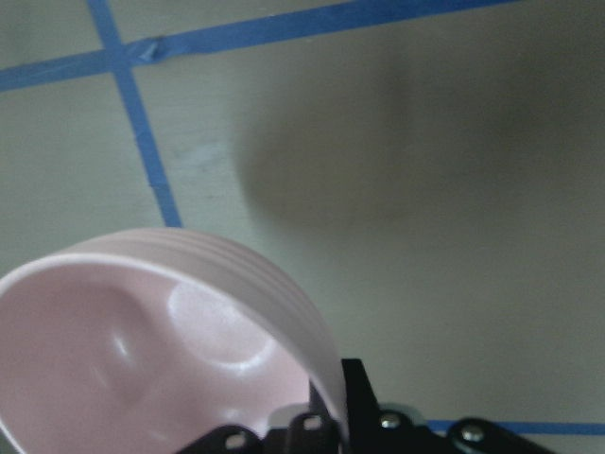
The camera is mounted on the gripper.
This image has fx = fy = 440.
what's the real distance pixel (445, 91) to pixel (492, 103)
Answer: 1.9 cm
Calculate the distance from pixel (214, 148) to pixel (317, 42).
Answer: 6.8 cm
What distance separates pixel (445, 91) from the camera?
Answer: 18.0 cm
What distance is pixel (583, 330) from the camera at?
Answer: 22.1 cm
